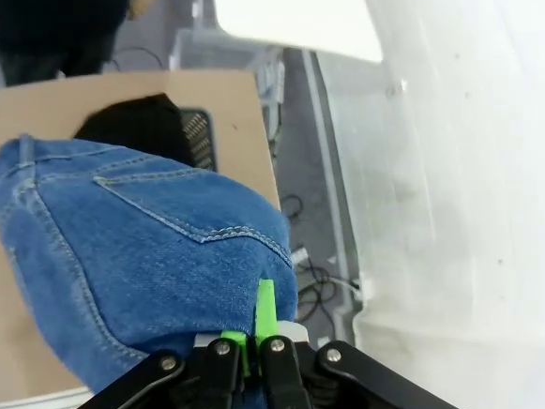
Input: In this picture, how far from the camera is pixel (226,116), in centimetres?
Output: approximately 72.9 centimetres
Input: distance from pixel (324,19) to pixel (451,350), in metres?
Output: approximately 1.533 metres
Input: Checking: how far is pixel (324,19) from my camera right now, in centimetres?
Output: approximately 93.7 centimetres
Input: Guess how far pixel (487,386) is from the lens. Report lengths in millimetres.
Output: approximately 1208 millimetres
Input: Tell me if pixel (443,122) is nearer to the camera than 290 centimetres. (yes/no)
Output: yes
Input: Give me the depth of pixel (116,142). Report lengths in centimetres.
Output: approximately 43.9 centimetres
